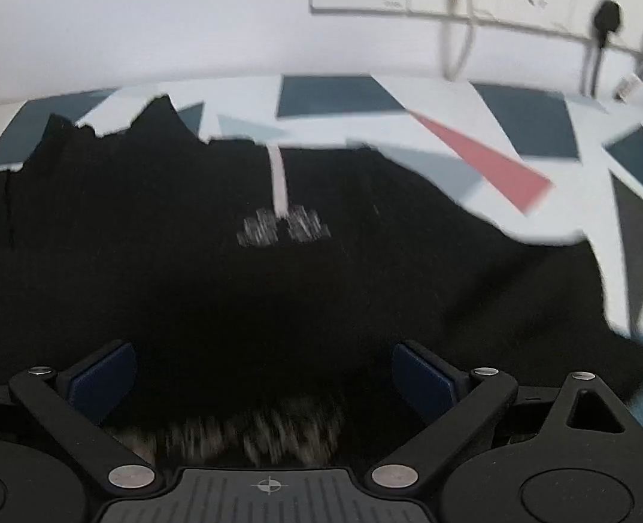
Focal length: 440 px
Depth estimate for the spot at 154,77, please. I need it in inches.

15.1 in

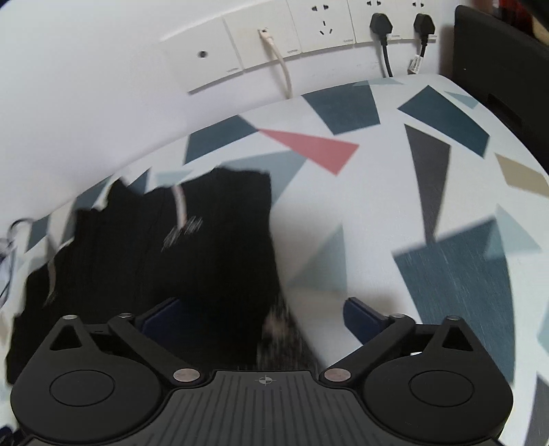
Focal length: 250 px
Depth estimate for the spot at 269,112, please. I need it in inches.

13.2 in

